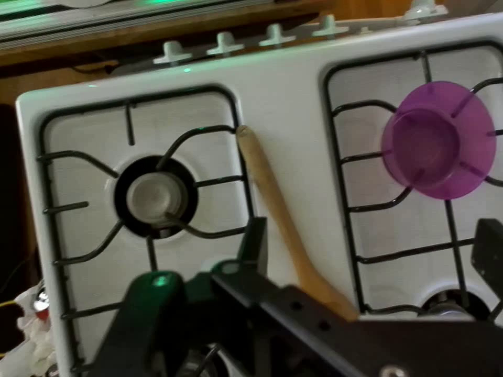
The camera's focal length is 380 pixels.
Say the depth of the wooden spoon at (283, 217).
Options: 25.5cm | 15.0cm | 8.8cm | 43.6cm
43.6cm
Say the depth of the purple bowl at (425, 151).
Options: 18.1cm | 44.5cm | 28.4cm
44.5cm
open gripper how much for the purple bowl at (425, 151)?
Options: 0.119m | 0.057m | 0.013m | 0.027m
0.119m
